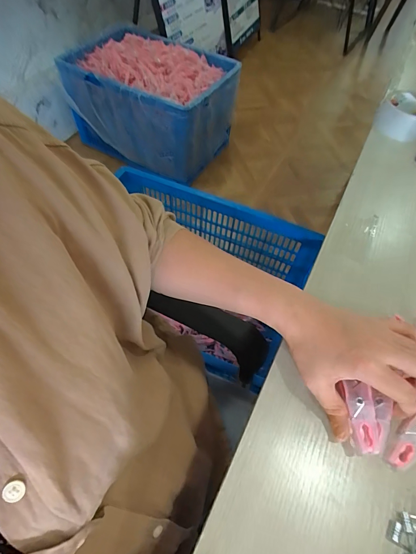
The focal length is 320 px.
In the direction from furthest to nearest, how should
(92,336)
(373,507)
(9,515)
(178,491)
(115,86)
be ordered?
1. (115,86)
2. (178,491)
3. (373,507)
4. (92,336)
5. (9,515)

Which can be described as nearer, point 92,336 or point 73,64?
point 92,336

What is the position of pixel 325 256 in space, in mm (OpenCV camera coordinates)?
(155, -27, 425)

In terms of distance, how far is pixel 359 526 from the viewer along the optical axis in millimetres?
267

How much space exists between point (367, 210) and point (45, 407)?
451 mm

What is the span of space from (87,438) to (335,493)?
21.7 cm

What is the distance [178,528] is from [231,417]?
0.162m

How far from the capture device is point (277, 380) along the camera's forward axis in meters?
0.325

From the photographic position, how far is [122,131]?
124.5 cm

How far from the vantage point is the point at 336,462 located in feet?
0.957

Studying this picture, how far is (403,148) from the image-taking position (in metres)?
0.531

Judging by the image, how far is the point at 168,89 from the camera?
3.520 ft

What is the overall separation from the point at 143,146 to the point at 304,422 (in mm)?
1182

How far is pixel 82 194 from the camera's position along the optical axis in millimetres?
242

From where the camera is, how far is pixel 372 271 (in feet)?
1.400

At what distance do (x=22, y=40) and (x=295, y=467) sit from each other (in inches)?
65.76

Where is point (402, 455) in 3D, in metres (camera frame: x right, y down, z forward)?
(0.174, 0.160, 0.288)

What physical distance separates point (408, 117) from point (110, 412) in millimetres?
620

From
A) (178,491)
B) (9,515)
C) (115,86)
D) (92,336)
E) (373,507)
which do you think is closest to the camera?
(9,515)

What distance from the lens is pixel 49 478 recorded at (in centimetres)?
18.3

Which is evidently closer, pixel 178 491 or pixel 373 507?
pixel 373 507

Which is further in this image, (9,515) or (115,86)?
(115,86)

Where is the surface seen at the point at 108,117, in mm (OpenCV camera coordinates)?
(-382, -613, 1236)
